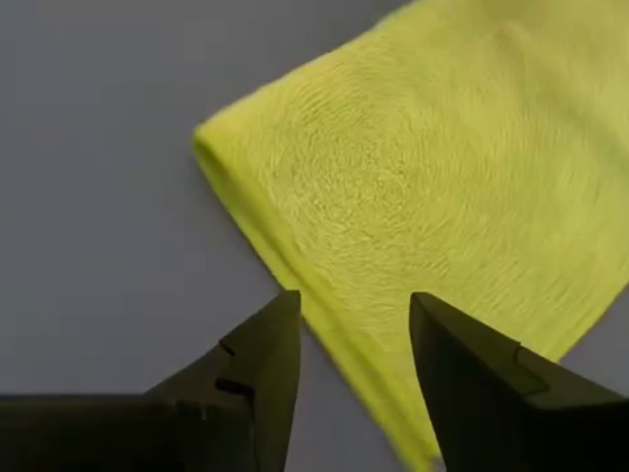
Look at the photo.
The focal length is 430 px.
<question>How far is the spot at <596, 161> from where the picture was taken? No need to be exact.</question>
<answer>Seen from the camera, the spot at <596, 161> lies at a depth of 0.20 metres.</answer>
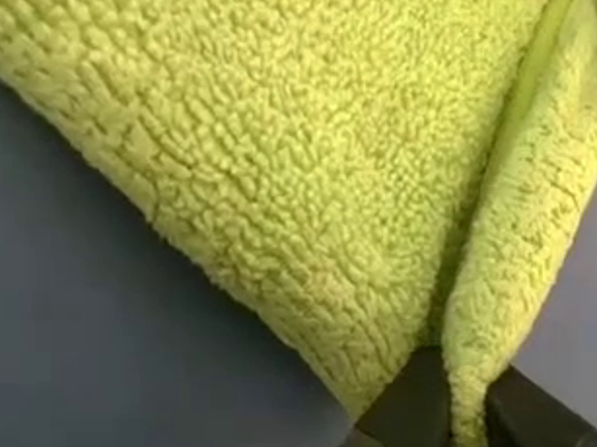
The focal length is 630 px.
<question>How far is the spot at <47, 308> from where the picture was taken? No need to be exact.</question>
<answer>Seen from the camera, the spot at <47, 308> lies at a depth of 0.09 metres.</answer>
